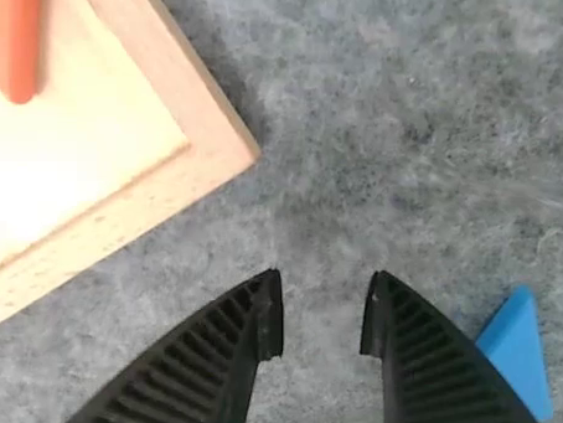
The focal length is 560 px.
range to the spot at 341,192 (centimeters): 13
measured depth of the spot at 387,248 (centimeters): 13
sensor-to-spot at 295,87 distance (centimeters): 12
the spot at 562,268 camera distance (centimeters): 13
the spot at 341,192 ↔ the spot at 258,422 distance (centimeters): 7
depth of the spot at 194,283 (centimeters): 14
